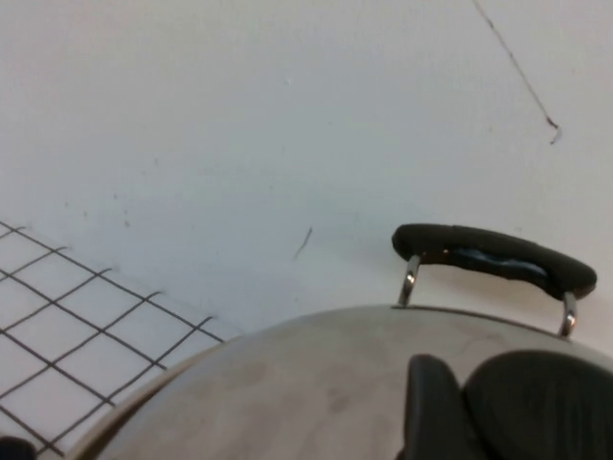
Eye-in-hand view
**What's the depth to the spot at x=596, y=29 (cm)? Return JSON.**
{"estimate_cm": 20.8}

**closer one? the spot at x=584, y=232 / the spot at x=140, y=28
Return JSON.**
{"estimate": "spot at x=584, y=232"}

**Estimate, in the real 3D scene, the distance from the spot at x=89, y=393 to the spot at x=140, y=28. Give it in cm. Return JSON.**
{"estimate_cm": 22.4}

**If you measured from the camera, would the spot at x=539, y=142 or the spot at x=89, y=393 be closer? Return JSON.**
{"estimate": "spot at x=539, y=142"}

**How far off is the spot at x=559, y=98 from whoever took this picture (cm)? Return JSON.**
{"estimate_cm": 22.5}

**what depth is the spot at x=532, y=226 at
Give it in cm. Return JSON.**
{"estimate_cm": 25.5}

